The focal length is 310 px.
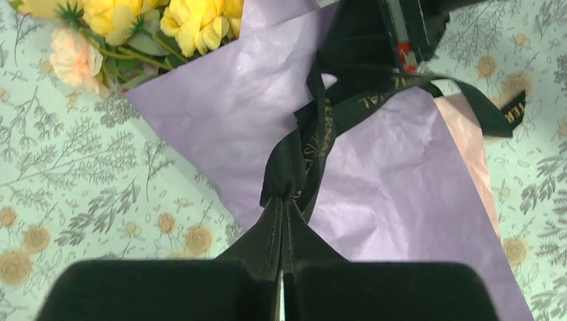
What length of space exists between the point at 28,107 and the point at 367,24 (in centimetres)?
35.3

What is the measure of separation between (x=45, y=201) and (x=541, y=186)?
1.732ft

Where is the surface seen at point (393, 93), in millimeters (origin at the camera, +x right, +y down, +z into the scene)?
(95, -57, 263)

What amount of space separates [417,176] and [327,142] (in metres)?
0.089

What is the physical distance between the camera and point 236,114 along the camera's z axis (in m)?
0.261

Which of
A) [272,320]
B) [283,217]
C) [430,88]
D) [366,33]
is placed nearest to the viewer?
[272,320]

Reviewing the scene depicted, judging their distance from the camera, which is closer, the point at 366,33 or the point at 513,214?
the point at 366,33

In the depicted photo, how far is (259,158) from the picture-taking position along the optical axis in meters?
0.268

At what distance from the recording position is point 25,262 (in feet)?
1.093

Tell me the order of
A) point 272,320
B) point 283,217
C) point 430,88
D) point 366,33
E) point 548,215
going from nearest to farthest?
1. point 272,320
2. point 283,217
3. point 366,33
4. point 430,88
5. point 548,215

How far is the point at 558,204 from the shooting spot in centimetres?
31.5

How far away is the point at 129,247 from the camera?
0.329 metres

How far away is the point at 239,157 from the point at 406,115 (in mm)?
149

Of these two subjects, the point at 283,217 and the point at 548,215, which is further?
the point at 548,215

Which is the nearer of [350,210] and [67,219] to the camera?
[350,210]

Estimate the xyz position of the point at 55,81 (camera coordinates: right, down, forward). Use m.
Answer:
(-0.243, -0.084, 0.330)

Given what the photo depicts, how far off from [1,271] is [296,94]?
14.48 inches

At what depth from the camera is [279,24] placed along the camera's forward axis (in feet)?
0.815

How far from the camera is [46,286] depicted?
0.333 metres

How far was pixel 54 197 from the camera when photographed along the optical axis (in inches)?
13.05

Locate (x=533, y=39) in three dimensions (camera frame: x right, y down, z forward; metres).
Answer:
(0.260, -0.126, 0.314)

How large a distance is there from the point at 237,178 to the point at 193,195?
0.247 ft

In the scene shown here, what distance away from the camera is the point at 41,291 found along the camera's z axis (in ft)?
1.092
